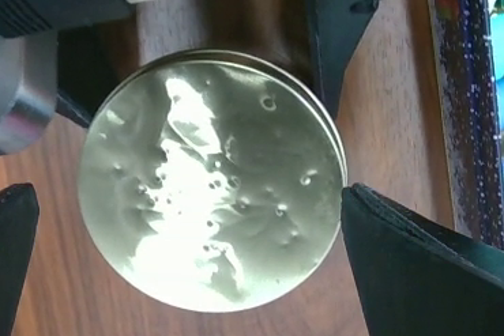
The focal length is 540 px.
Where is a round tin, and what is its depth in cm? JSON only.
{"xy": [211, 182], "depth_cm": 16.1}
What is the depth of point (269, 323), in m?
0.246
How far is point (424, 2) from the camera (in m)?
0.202
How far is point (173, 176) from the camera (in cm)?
16.2
